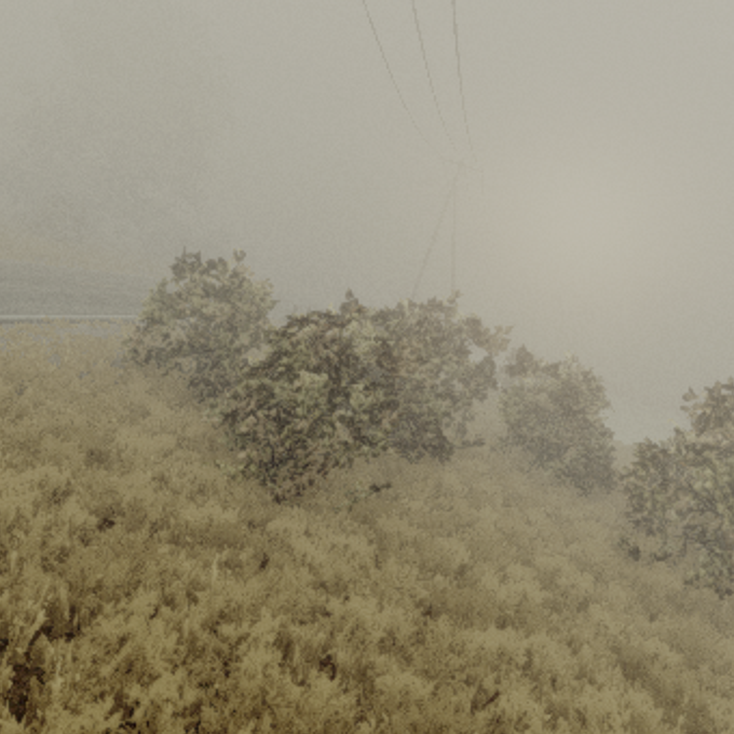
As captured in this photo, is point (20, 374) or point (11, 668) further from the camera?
point (20, 374)

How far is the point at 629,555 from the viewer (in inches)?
505

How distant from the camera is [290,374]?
10368mm

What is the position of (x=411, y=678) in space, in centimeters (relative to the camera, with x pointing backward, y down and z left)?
(-634, 263, -39)

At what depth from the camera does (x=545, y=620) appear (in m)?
9.19

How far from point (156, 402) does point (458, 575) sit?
6.30 meters

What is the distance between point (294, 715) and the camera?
5310mm

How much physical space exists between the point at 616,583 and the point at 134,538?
7621 mm

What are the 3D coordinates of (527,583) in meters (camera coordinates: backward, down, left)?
(-9.22, 2.70, -2.06)

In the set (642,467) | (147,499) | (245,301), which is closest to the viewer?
(147,499)

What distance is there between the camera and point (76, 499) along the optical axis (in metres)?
8.14

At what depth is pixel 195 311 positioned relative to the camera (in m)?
14.6

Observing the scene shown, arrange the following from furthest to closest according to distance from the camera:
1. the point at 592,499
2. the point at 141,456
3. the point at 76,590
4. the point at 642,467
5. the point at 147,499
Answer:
the point at 592,499 > the point at 642,467 > the point at 141,456 > the point at 147,499 > the point at 76,590

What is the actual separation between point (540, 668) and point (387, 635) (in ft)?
5.89

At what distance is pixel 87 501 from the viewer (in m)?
8.22

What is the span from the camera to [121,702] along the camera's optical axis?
5595mm

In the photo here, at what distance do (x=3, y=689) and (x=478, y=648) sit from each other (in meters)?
4.56

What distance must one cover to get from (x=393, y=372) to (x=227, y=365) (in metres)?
4.49

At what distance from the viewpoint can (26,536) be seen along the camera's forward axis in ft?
23.2

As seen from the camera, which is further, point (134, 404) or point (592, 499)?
point (592, 499)

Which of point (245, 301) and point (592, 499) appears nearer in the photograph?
point (245, 301)

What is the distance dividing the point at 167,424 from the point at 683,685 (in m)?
8.20
